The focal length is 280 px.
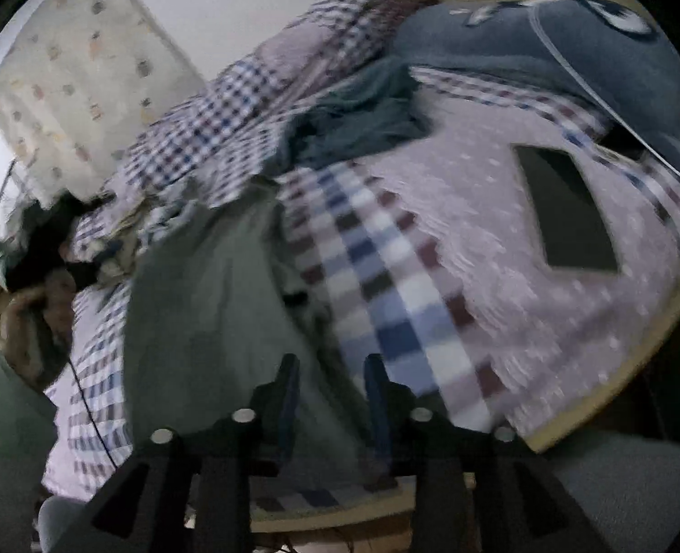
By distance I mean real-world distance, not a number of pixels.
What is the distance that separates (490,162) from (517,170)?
0.101 feet

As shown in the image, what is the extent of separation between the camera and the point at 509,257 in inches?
6.66

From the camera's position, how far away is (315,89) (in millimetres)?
761

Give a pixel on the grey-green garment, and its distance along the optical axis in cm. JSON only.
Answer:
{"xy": [209, 320], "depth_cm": 21.9}

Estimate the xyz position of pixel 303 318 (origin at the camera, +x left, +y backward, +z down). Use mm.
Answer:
(26, -196, 29)

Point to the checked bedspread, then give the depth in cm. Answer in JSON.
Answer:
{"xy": [382, 293], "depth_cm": 19.4}

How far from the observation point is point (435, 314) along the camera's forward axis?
0.552 ft

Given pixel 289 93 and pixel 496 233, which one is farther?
pixel 289 93

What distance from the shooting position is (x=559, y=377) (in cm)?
12.6

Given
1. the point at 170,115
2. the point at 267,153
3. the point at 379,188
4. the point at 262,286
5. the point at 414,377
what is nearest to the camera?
the point at 414,377

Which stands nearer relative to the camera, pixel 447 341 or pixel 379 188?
pixel 447 341

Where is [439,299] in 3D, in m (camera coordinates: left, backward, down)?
(-0.064, -0.172, 0.015)

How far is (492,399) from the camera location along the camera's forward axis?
135mm

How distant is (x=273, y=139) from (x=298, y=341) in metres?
0.581

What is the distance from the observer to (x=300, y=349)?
0.173m

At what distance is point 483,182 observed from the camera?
218 millimetres

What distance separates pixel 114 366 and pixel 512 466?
46.0 centimetres

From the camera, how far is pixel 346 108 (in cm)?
41.1

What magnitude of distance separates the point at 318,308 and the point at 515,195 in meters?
0.190
